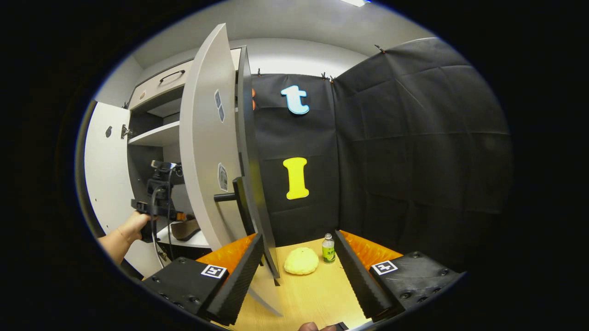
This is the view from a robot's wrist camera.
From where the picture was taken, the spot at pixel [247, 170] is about 35.7 cm away.
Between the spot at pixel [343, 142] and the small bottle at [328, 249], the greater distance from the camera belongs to the spot at pixel [343, 142].
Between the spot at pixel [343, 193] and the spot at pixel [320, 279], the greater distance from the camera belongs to the spot at pixel [343, 193].
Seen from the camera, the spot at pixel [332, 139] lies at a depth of 113.3 cm.
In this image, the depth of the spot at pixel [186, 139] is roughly 11.0 cm.
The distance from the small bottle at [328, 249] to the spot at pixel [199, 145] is 69.7 cm.
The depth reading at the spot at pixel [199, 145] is 12.9 cm.
